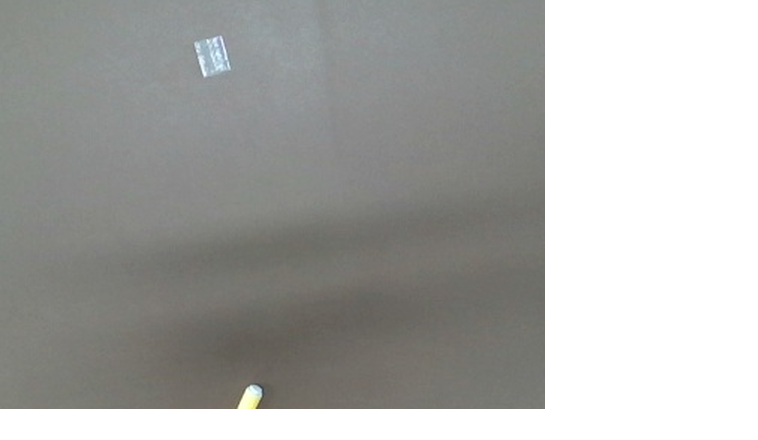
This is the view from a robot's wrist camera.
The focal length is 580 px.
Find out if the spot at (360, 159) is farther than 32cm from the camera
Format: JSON {"answer": true}
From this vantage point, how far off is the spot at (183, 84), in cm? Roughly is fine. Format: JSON {"answer_cm": 49}
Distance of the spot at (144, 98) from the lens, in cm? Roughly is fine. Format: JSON {"answer_cm": 50}
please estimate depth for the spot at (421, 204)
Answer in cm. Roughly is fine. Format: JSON {"answer_cm": 51}
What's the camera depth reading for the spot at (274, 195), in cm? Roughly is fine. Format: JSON {"answer_cm": 51}
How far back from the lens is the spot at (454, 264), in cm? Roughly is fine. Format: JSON {"answer_cm": 51}
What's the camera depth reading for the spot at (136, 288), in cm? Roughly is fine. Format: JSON {"answer_cm": 52}
